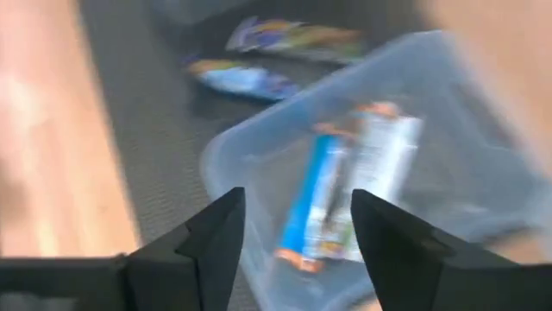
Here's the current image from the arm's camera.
would moving the blue bar at (312,194) left put more distance between it and the gripper?
(a) No
(b) Yes
Answer: a
Is the tool center point of the end effector to the left of the silver bar at (375,173)?
(a) No
(b) Yes
Answer: b
